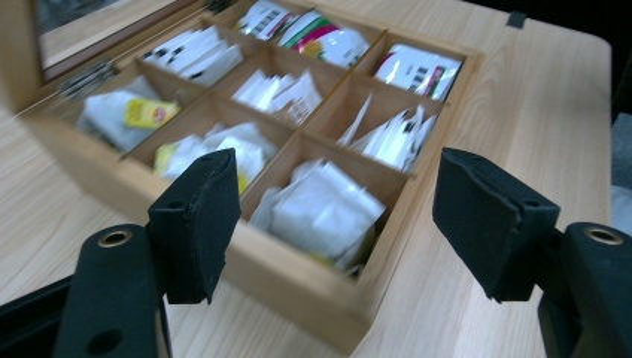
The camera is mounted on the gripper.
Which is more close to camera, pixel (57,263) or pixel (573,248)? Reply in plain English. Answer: Between pixel (57,263) and pixel (573,248), the one that comes first in depth is pixel (573,248).
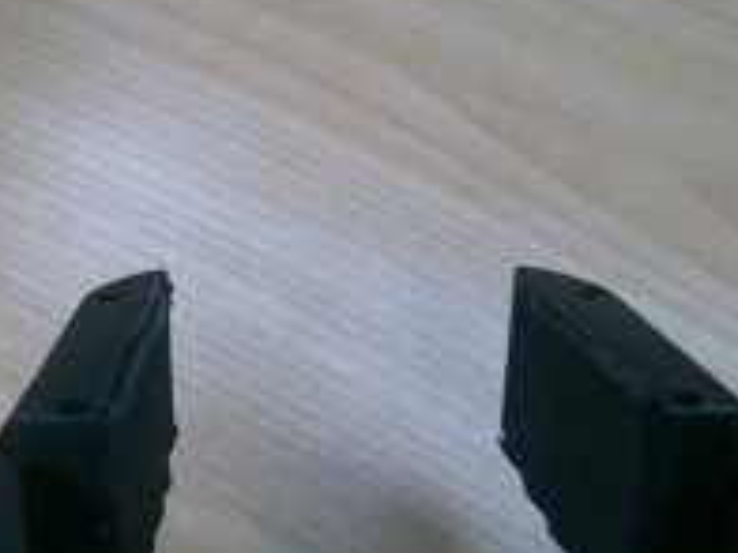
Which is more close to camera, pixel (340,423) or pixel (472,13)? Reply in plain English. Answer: Between pixel (340,423) and pixel (472,13), the one that comes first in depth is pixel (340,423).
